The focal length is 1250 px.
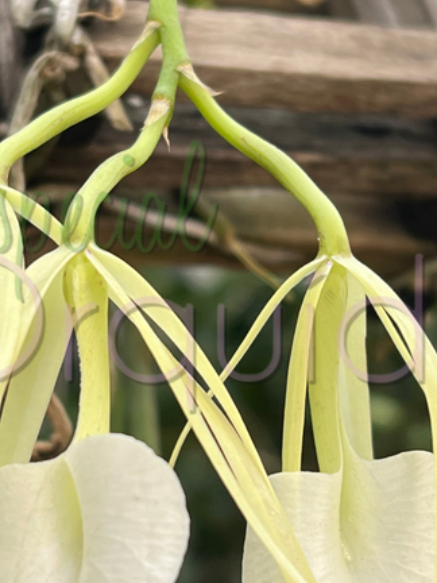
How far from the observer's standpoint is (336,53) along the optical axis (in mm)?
310

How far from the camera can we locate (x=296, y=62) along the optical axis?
0.99ft

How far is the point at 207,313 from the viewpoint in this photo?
110 cm

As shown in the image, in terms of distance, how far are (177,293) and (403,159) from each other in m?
0.82

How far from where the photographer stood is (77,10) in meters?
0.27

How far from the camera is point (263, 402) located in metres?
1.07

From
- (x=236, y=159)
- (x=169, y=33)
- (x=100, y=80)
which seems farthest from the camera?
(x=236, y=159)

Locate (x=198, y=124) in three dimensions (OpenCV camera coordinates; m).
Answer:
(0.00, -0.04, 0.30)

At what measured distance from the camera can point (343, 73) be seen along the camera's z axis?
1.01 feet

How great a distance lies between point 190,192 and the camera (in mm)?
306

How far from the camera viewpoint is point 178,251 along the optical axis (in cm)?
34

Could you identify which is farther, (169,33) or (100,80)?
(100,80)

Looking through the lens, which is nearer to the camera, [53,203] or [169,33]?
[169,33]

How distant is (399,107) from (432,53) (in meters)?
0.02

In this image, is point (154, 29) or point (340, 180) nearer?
point (154, 29)

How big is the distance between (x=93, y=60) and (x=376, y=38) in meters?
0.09

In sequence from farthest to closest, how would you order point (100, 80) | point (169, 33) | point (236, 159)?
point (236, 159) > point (100, 80) > point (169, 33)

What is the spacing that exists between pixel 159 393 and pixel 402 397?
0.20 metres

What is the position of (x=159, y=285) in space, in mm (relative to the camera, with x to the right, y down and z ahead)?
(-50, -5, 1070)

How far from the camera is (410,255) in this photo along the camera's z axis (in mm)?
386

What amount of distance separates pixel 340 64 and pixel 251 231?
66mm

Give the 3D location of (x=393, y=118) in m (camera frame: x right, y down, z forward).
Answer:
(0.05, -0.05, 0.35)

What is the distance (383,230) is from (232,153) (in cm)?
9
